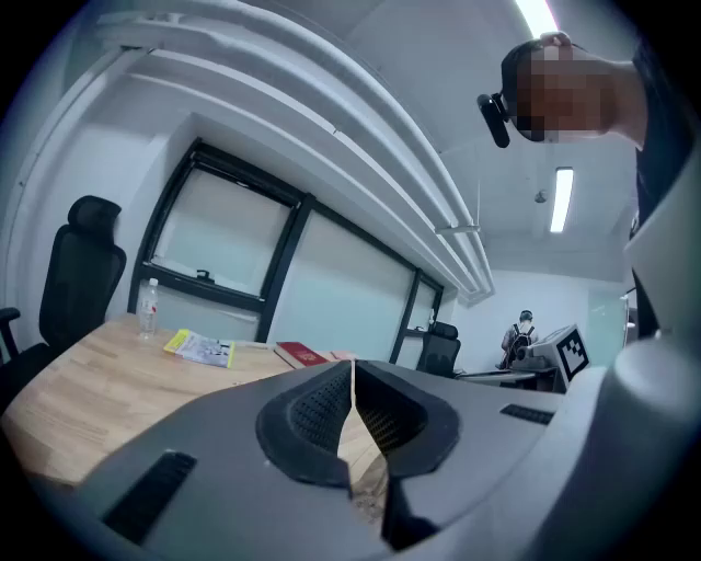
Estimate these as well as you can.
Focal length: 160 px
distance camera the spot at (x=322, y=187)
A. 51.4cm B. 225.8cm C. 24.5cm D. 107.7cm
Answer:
D
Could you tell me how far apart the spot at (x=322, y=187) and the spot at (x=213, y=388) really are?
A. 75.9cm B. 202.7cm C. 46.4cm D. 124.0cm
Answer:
D
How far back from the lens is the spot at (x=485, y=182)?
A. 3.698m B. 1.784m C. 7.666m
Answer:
B
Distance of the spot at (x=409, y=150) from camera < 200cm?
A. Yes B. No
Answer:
A
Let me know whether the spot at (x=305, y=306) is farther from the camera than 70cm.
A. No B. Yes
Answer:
B
